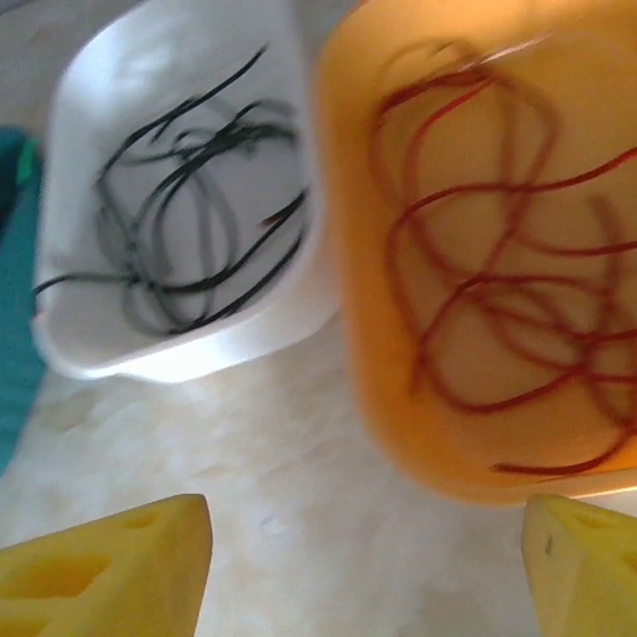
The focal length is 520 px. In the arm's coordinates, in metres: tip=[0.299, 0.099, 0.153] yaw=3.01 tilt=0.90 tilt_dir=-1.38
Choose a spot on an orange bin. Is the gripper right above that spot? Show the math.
Orange bin: pixel (633, 72)
Where the gripper would land: (494, 529)
Error right in the picture ≈ 0.091 m
Error up in the picture ≈ 0.208 m
Picture right, in the arm's axes = (cos(yaw), sin(yaw)) = (cos(3.01), sin(3.01)) = (-0.991, 0.131)
Picture up, in the arm's axes = (-sin(yaw), cos(yaw)) = (-0.131, -0.991)
Move = error right * picture right + error up * picture up = 0.091 * (-0.991, 0.131) + 0.208 * (-0.131, -0.991) = (-0.117, -0.194) m
Goal = tip + move = (0.299, 0.099) + (-0.117, -0.194) = (0.182, -0.095) m
Distance to move = sqrt((-0.117)^2 + (-0.194)^2) = 0.227 m
Lined up (within 0.02 m)? 0.227 >= 0.02, so no
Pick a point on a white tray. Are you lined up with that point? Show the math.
White tray: pixel (170, 49)
Where the gripper would land: (494, 529)
Error right in the picture ≈ -0.160 m
Error up in the picture ≈ 0.278 m
Picture right, in the arm's axes = (cos(yaw), sin(yaw)) = (cos(3.01), sin(3.01)) = (-0.991, 0.131)
Picture up, in the arm's axes = (-sin(yaw), cos(yaw)) = (-0.131, -0.991)
Move = error right * picture right + error up * picture up = -0.160 * (-0.991, 0.131) + 0.278 * (-0.131, -0.991) = (0.122, -0.296) m
Goal = tip + move = (0.299, 0.099) + (0.122, -0.296) = (0.421, -0.197) m
Distance to move = sqrt(0.122^2 + (-0.296)^2) = 0.320 m
Lined up (within 0.02 m)? 0.320 >= 0.02, so no
